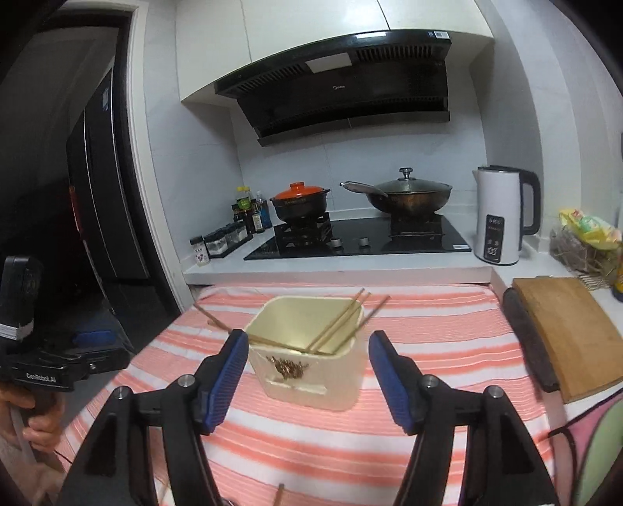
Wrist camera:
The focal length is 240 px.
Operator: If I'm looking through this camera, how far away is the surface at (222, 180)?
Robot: 107.4 centimeters
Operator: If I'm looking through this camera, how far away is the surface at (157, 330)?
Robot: 103.8 centimeters
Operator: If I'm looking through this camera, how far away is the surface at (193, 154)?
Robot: 88.4 centimeters
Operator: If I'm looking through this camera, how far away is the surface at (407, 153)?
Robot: 92.9 centimeters
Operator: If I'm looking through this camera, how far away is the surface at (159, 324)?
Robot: 99.9 centimeters
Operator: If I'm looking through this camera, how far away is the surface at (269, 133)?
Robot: 99.4 centimeters
